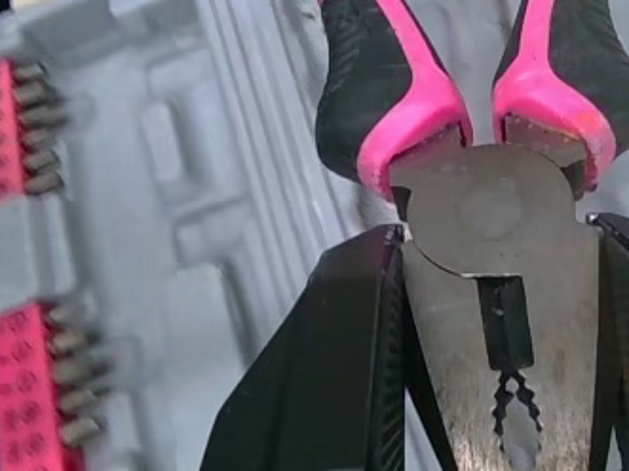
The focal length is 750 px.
In this image, pixel (x=173, y=204) is behind pixel (x=584, y=321) by roughly 12.8 cm.
The z-distance from the camera to pixel (x=434, y=8) is 20.7 cm.
From the viewpoint of this photo, pixel (x=158, y=411) is 18.9 cm away.
The camera sees pixel (x=538, y=270) at a depth of 8.5 cm.
